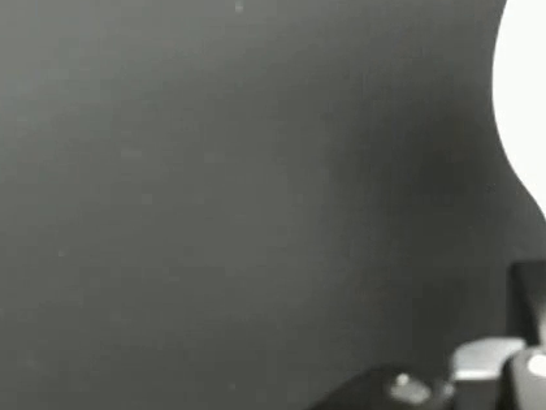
[INFO] greater camera distance (pixel 365,246, pixel 520,104): Pixel 365,246.
[INFO] viewer distance to pixel 31,109: 199 millimetres.
[INFO] estimated depth of pixel 65,65: 196 millimetres.
[INFO] range pixel 31,109 to pixel 195,216: 38 millimetres.
[INFO] pixel 454,123 z-depth: 192 millimetres.
[INFO] spatial distance pixel 365,246 to pixel 79,172: 60 millimetres.
[INFO] distance from pixel 454,123 to pixel 520,104: 32 millimetres.
[INFO] pixel 195,216 z-depth: 202 millimetres.
